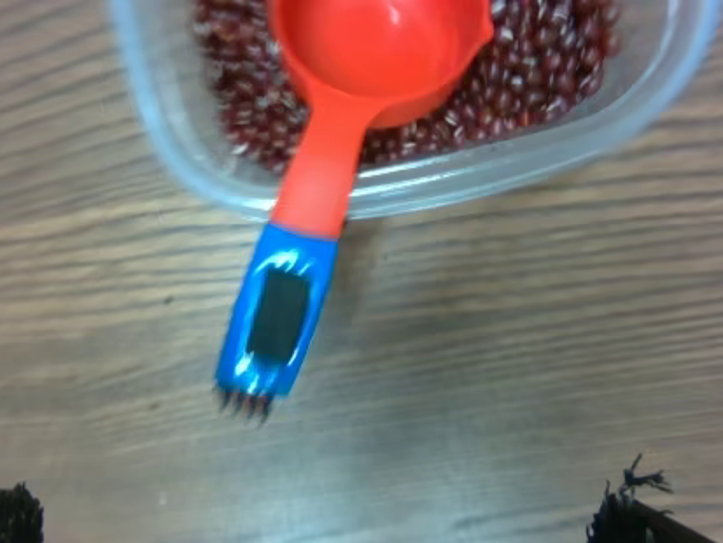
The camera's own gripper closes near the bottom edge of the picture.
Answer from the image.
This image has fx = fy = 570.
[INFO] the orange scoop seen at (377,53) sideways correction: right 19 mm
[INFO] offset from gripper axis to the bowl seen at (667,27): right 93 mm, up 78 mm
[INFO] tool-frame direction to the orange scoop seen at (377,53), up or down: up
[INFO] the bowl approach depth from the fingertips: 97 mm
